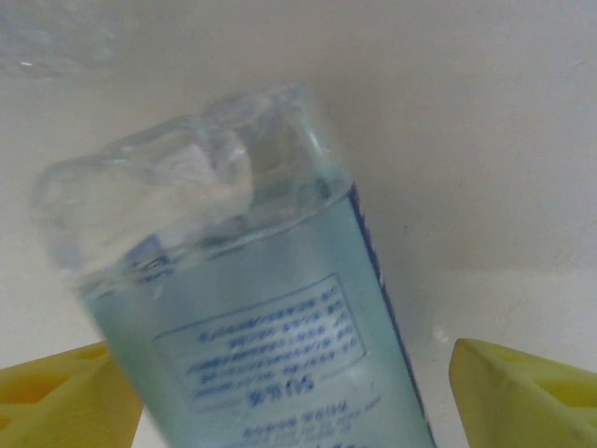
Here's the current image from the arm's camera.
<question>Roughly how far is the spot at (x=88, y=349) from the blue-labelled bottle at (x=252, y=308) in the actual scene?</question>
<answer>4.9 cm.</answer>
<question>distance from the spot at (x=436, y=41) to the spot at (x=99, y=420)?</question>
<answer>11.6 cm.</answer>
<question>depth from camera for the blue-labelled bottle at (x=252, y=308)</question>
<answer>5.9 cm.</answer>
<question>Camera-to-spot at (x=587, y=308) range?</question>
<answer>11.4 cm.</answer>
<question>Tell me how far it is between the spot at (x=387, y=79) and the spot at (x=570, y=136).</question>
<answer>5.2 cm.</answer>
